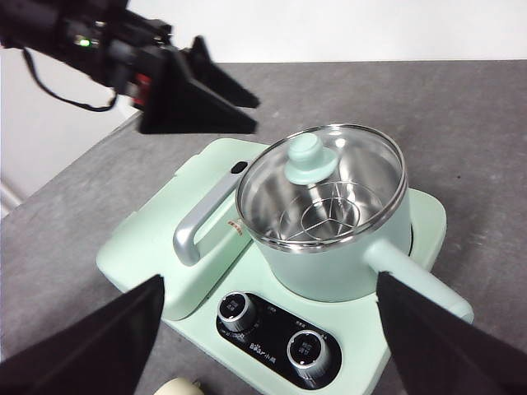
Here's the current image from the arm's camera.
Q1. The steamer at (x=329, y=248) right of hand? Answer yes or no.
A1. yes

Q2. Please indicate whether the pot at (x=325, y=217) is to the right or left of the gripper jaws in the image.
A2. right

